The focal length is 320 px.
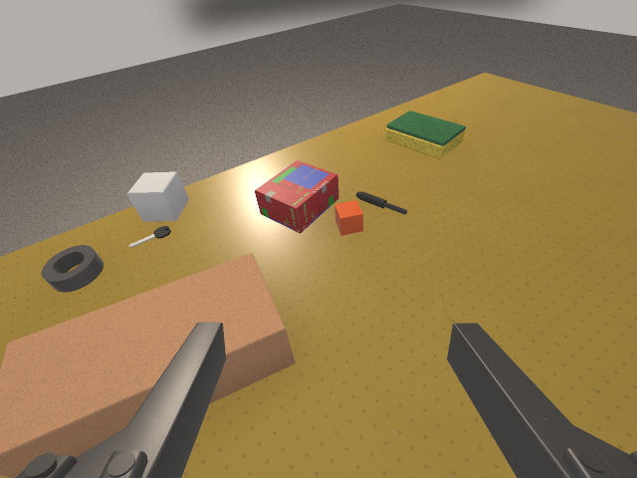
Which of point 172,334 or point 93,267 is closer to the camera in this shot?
point 172,334

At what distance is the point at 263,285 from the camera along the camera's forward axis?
262 millimetres

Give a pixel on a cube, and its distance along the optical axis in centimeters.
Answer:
(348, 217), 36.2 centimeters

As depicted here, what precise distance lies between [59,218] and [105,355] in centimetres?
201.5

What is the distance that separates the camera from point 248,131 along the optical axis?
2360 millimetres

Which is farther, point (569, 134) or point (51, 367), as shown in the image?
point (569, 134)

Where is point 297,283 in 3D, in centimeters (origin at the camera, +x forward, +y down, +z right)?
(33.4, 4.6, -2.2)

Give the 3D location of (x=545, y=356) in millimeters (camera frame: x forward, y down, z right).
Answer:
(261, 95, 184)

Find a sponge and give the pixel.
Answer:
[425, 133]

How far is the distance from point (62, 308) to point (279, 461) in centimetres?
27.6

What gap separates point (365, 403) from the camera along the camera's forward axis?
0.806 feet

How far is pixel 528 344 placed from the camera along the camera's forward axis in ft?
0.88

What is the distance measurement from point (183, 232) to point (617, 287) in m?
0.47

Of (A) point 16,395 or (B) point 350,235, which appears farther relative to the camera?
(B) point 350,235

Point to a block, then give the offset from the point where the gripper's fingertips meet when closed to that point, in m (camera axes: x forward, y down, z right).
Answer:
[158, 196], offset (0.279, -0.089, -0.203)

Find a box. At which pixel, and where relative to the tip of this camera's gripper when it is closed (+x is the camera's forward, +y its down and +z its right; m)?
(298,195), offset (0.262, -0.088, -0.031)

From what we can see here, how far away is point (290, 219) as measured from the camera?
0.38 meters

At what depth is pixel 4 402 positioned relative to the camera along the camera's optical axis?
21.0 centimetres

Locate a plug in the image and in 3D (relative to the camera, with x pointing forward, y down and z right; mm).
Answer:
[378,202], at (404, -46, 76)

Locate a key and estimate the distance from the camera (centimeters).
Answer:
(157, 234), 40.2 centimeters

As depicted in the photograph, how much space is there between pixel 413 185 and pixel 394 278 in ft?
0.54

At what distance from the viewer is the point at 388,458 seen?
0.721ft

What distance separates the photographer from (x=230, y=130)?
239.5cm
